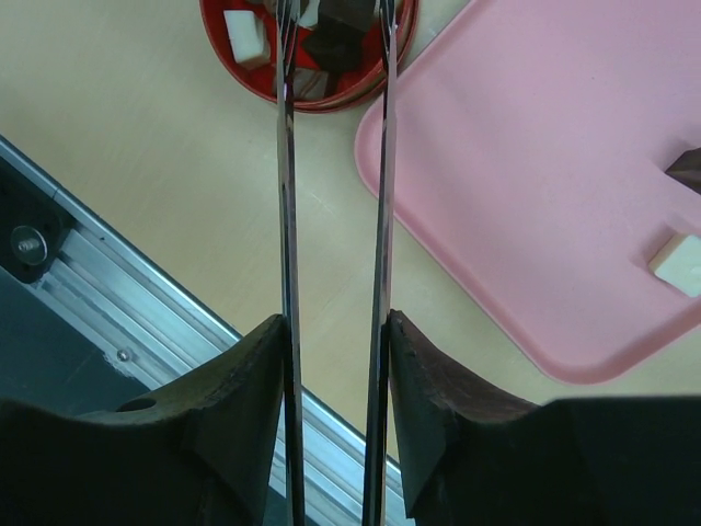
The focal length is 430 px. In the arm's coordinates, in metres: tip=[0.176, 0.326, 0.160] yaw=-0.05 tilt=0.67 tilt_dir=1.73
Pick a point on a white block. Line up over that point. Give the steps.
White block: pixel (675, 263)
Going straight down, the gripper lands at: (378, 252)
Offset right in the picture ≈ 0.161 m
Offset up in the picture ≈ 0.001 m
Picture right, in the arm's axes = (cos(yaw), sin(yaw)) = (cos(-0.05), sin(-0.05)) = (0.999, -0.050)
Picture up, in the arm's axes = (-sin(yaw), cos(yaw)) = (0.050, 0.999)
Move = offset right · picture right + offset up · picture up = 0.161 · (0.999, -0.050) + 0.001 · (0.050, 0.999) = (0.161, -0.007) m
Target = tip + move = (0.176, 0.326) + (0.161, -0.007) = (0.337, 0.319) m
Length of the move = √(0.161² + (-0.007)²) = 0.161 m
Lined up already (within 0.02 m)? 0.161 ≥ 0.02, so no
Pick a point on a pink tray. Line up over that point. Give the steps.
Pink tray: pixel (546, 114)
Going straight down, the gripper lands at: (378, 252)
Offset right in the picture ≈ 0.092 m
Offset up in the picture ≈ 0.080 m
Picture right, in the arm's axes = (cos(yaw), sin(yaw)) = (cos(-0.05), sin(-0.05)) = (0.999, -0.050)
Picture up, in the arm's axes = (-sin(yaw), cos(yaw)) = (0.050, 0.999)
Move = offset right · picture right + offset up · picture up = 0.092 · (0.999, -0.050) + 0.080 · (0.050, 0.999) = (0.096, 0.075) m
Target = tip + move = (0.176, 0.326) + (0.096, 0.075) = (0.272, 0.401) m
Length of the move = √(0.096² + 0.075²) = 0.122 m
Lined up already (within 0.02 m)? 0.122 ≥ 0.02, so no
